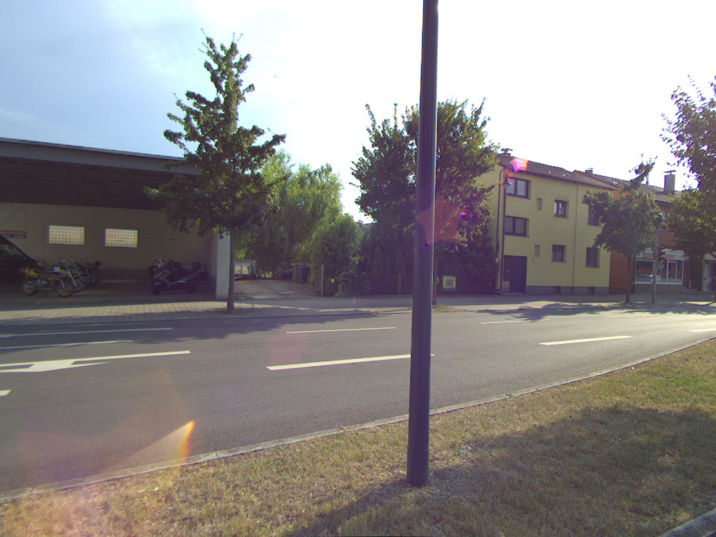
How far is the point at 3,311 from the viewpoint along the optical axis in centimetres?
1268

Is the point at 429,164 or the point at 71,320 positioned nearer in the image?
the point at 429,164

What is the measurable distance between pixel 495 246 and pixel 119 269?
26.7 m

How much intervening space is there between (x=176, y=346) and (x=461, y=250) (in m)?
19.7

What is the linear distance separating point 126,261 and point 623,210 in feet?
108

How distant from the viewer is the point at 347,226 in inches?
1017

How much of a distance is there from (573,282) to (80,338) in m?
27.4

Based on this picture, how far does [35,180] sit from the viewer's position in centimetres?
2166

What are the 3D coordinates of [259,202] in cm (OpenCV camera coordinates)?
(-316, -206, 1455)

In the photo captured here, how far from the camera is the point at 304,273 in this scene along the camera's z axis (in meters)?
24.8

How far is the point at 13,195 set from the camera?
27757mm

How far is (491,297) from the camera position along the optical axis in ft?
70.5

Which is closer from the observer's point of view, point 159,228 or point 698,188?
point 698,188

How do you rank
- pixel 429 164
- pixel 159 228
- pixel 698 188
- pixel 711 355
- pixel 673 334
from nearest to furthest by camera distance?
pixel 429 164 → pixel 698 188 → pixel 711 355 → pixel 673 334 → pixel 159 228

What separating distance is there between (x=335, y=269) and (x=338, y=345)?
50.3 feet

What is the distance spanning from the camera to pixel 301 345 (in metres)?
8.44

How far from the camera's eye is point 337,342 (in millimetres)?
8586

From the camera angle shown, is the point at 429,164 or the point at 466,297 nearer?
the point at 429,164

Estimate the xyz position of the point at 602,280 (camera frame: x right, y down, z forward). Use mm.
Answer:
(17095, 822, 29730)

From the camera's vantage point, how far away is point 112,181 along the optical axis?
923 inches

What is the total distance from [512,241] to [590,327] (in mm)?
14549

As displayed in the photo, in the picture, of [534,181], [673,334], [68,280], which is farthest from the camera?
[534,181]

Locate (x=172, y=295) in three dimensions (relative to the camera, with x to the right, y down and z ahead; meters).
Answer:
(-7.13, 1.00, 17.52)
